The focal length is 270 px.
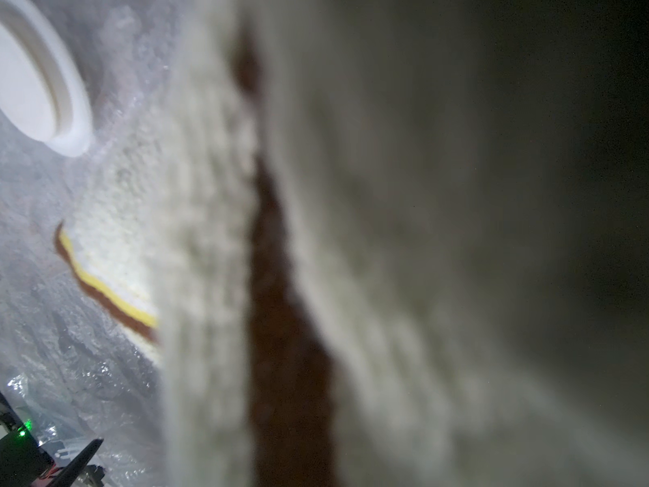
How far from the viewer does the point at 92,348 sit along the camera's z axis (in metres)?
0.201

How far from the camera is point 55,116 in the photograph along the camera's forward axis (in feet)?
0.376

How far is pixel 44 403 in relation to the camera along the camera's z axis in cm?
27.9

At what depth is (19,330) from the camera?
0.771 ft

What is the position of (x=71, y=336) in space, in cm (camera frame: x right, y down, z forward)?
(-18.2, 6.2, 20.7)

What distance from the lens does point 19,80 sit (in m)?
0.112

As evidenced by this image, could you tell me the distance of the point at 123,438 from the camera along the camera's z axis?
236 mm

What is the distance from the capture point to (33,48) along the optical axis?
4.26 inches

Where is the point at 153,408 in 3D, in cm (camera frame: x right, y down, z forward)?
(-11.7, 10.6, 19.5)

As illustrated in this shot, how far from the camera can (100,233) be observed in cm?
7.9

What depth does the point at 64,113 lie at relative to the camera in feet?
0.377
